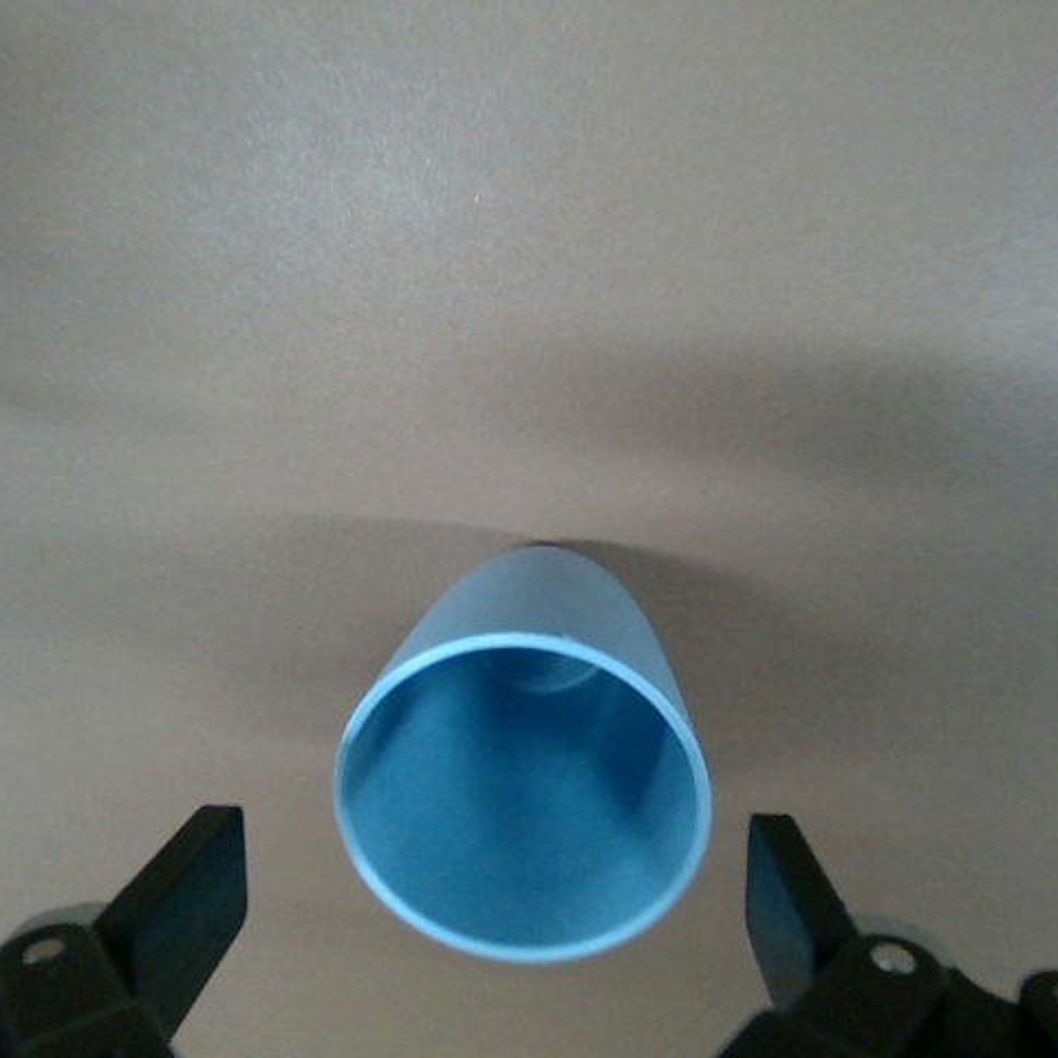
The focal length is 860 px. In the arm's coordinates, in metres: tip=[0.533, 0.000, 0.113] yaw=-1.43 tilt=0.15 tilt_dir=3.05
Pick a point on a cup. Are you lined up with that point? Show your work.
Cup: pixel (525, 730)
Where the gripper would land: (531, 647)
Error right in the image ≈ -0.002 m
Error up in the image ≈ -0.019 m
Image right, in the arm's axes = (cos(yaw), sin(yaw)) = (cos(-1.43), sin(-1.43)) = (0.140, -0.990)
Image up, in the arm's axes = (-sin(yaw), cos(yaw)) = (0.990, 0.140)
Move = error right × image right + error up × image up = -0.002 × (0.140, -0.990) + (-0.019) × (0.990, 0.140) = (-0.019, -0.001) m
Goal = tip + move = (0.533, 0.000) + (-0.019, -0.001) = (0.514, -0.001) m
Length of the move = √((-0.019)² + (-0.001)²) = 0.019 m
Lined up (within 0.02 m)? 0.019 < 0.02, so yes
